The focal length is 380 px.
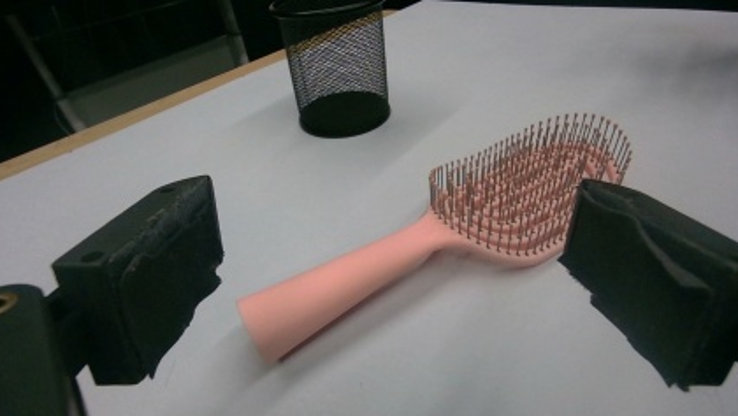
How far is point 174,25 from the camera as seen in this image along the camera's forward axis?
1.593m

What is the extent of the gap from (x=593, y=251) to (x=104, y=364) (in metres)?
0.096

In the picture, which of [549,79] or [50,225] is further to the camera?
[549,79]

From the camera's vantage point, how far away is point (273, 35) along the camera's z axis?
176.9cm

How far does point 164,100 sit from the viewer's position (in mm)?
461

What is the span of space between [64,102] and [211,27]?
2.254ft

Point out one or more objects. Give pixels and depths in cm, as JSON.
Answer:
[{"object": "hairbrush", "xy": [452, 236], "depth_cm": 19.1}]

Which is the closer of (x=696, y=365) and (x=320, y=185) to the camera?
(x=696, y=365)

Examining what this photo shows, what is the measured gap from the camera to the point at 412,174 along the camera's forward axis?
0.876 feet

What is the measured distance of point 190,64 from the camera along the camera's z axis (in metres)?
1.665

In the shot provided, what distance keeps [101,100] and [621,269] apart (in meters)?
1.803

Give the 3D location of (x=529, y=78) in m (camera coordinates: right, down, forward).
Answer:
(0.159, -0.129, 0.377)

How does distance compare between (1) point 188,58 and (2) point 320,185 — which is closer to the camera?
(2) point 320,185

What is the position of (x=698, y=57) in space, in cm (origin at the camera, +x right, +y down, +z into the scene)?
(33.2, -15.3, 38.4)

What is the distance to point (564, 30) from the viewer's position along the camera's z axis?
484 mm

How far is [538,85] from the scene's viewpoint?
1.191 feet

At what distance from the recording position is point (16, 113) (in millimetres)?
1245

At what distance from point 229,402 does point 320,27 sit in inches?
9.39
